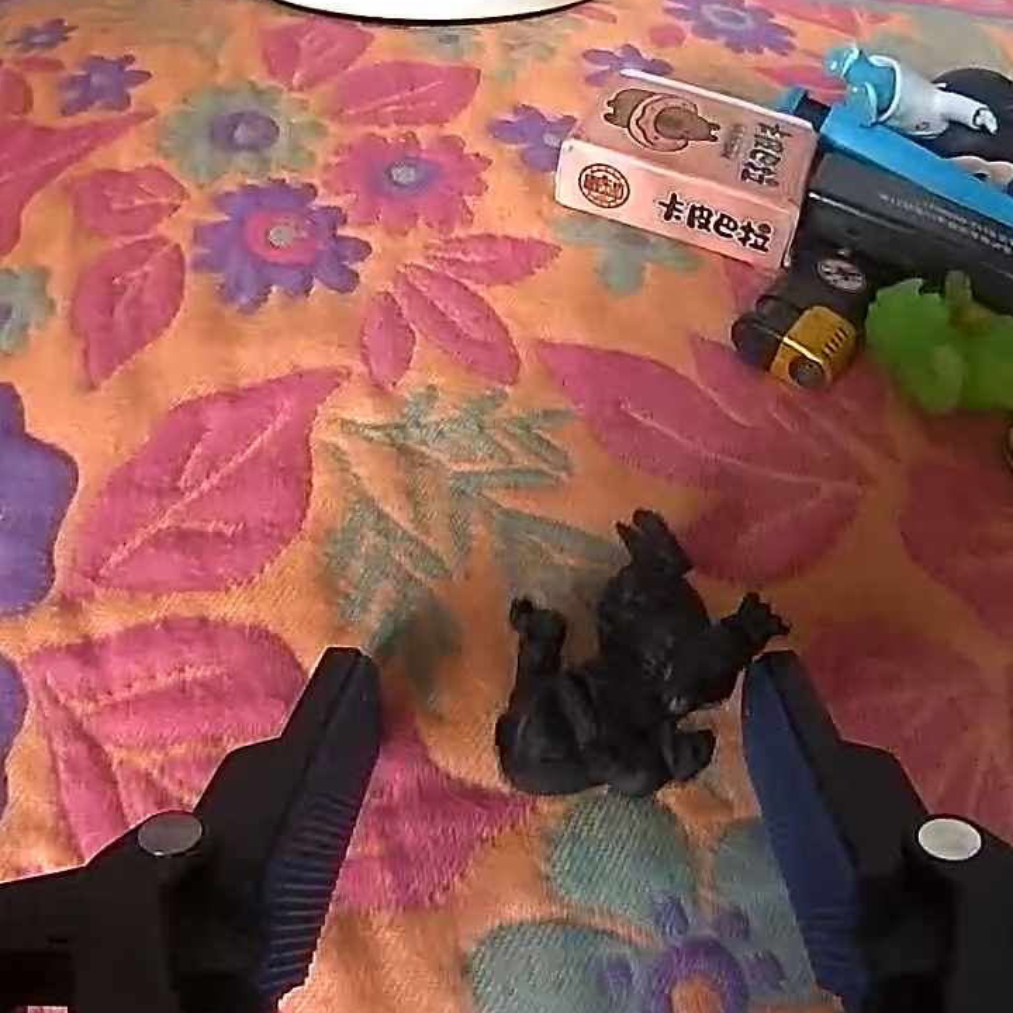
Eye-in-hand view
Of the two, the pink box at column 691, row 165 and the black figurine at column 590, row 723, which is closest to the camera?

black figurine

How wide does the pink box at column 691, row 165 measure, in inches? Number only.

2.0

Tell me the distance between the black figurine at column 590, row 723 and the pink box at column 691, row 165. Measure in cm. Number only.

12.2

